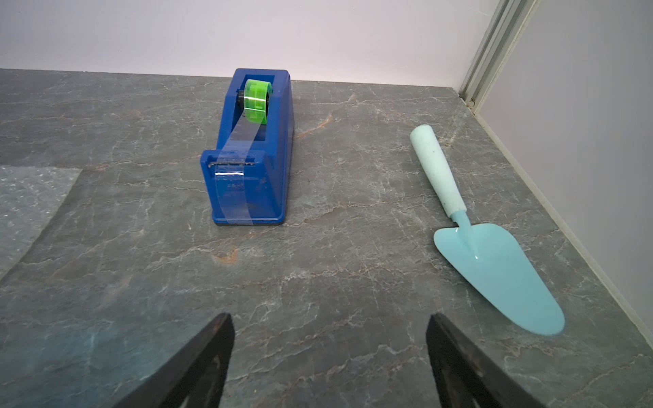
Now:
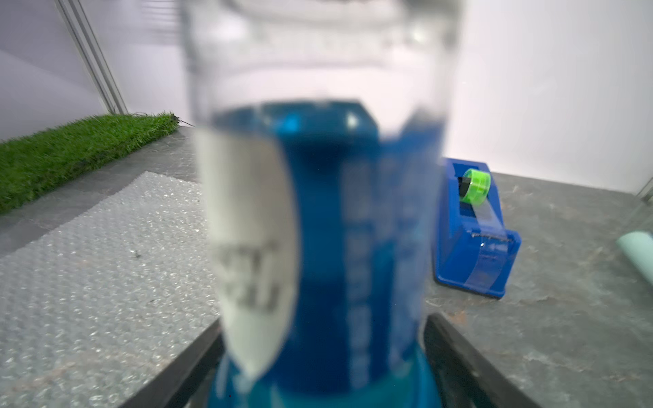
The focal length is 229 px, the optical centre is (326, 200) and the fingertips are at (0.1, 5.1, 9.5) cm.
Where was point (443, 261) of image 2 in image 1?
[214, 199]
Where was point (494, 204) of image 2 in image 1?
[271, 120]
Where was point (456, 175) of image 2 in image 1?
[239, 89]
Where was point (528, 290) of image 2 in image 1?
[318, 206]
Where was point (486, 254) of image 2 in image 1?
[231, 184]
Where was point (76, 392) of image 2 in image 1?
out of view
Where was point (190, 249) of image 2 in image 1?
out of view
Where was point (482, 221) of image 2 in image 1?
[231, 144]
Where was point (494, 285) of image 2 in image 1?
[256, 213]
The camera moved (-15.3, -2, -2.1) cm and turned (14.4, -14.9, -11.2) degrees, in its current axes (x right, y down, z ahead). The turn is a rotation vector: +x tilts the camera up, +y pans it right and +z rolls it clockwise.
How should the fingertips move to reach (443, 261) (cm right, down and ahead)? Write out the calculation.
Match in image 1: (214, 199)
Lens distortion: small
With the camera's turn undone = (214, 199) rotated by (-14.4, 14.9, 11.2) degrees = (276, 240)
Disparity in x = 276 - 443 = -167 px
Pixels from centre = 276 - 326 = -50 px
Depth = (focal length · move right - pixels from centre · move ahead) / disparity = (229 · (-15.3) - (-50) · (-2.1)) / (-167) = (-3503.7 - 105) / (-167) = -3608.7 / (-167) = 21.6 cm
Right of the camera ≈ 11.1 cm
Down from the camera ≈ 5.4 cm
From the fingertips = (right, down, depth) - fingertips = (11.1, 5.4, 21.6) - (0.1, 5.1, 9.5) = (11.0, 0.3, 12.1) cm
Would the fingertips close on that exact spot? no
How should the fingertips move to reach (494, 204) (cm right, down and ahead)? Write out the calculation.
Match in image 1: (271, 120)
Lens distortion: small
With the camera's turn undone = (271, 120) rotated by (-14.4, 14.9, 11.2) degrees = (343, 179)
Disparity in x = 343 - 494 = -151 px
Pixels from centre = 343 - 326 = 17 px
Depth = (focal length · move right - pixels from centre · move ahead) / disparity = (229 · (-15.3) - 17 · (-2.1)) / (-151) = (-3503.7 - (-35.7)) / (-151) = -3468 / (-151) = 23.0 cm
Right of the camera = (x - centre x) · depth / focal length = (494 - 326) · 23.0 / 229 = 16.9 cm
Down from the camera = (y - centre y) · depth / focal length = (204 - 200) · 23.0 / 229 = 0.4 cm
From the fingertips = (right, down, depth) - fingertips = (16.9, 0.4, 23.0) - (0.1, 5.1, 9.5) = (16.8, -4.7, 13.5) cm
Would the fingertips close on that exact spot? no
